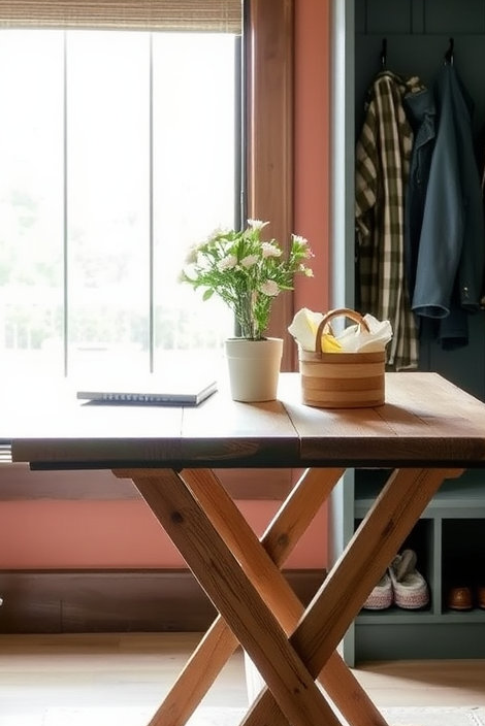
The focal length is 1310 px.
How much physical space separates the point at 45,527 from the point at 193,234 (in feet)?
3.54

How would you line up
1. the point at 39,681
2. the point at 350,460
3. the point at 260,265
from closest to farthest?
the point at 350,460 < the point at 260,265 < the point at 39,681

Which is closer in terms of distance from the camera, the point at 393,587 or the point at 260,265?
the point at 260,265

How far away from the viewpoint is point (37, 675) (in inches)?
149

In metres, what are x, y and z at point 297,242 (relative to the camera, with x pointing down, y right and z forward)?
(-0.24, 0.11, 2.63)

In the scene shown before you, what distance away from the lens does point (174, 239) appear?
4.33 m

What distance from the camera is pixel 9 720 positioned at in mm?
3389

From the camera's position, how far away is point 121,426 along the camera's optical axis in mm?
2334

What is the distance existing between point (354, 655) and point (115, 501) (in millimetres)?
943

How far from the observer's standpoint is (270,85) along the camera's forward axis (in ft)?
13.8

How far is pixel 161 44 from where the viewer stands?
14.0ft

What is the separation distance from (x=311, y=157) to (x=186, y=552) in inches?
88.5

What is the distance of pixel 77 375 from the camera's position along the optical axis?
4.34 metres

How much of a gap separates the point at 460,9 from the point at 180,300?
4.32 ft

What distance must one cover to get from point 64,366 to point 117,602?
791mm

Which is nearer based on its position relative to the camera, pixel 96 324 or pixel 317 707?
pixel 317 707

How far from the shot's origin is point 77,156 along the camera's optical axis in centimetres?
430

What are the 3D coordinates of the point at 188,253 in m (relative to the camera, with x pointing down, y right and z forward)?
(-0.22, -0.11, 2.59)

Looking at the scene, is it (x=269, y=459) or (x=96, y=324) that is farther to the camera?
(x=96, y=324)

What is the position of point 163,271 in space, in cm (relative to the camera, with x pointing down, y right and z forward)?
(-30, -26, 433)

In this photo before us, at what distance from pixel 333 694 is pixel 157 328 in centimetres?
162

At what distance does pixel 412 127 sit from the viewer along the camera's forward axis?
4148mm

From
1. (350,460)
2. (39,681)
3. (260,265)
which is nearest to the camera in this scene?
(350,460)
